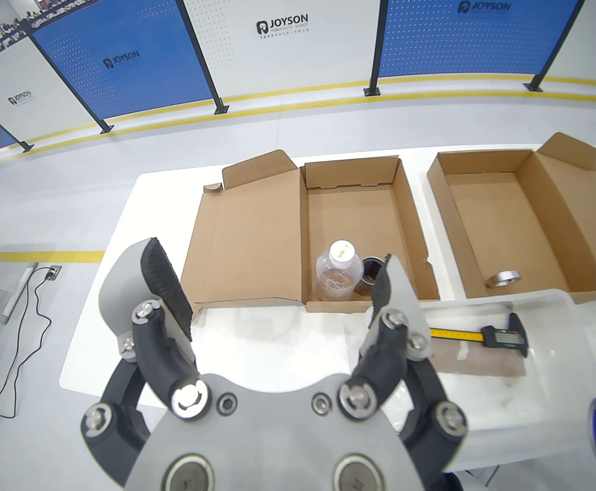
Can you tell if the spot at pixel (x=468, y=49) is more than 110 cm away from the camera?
yes

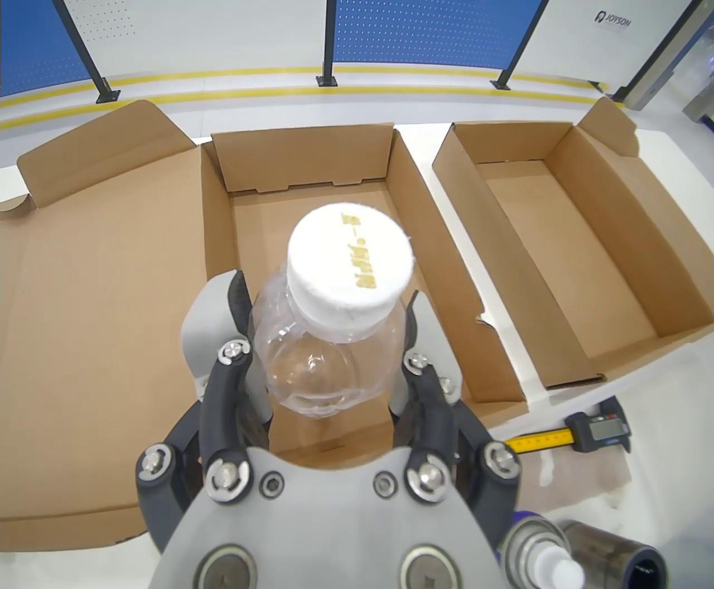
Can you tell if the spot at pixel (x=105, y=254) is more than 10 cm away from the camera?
yes

